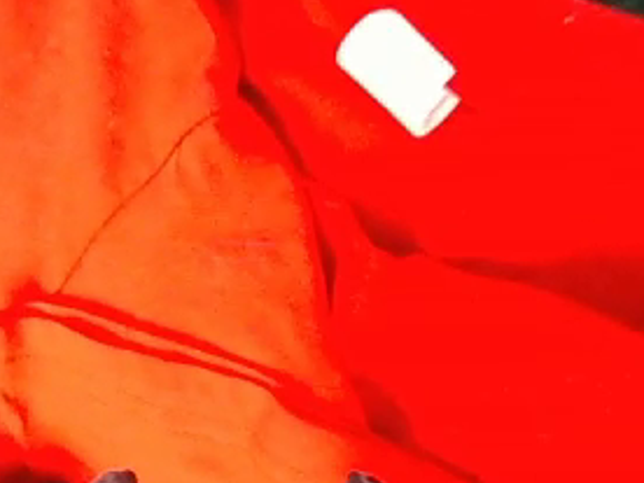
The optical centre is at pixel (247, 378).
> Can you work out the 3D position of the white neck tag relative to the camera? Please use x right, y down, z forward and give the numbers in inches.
(1.3, -2.6, 7.6)
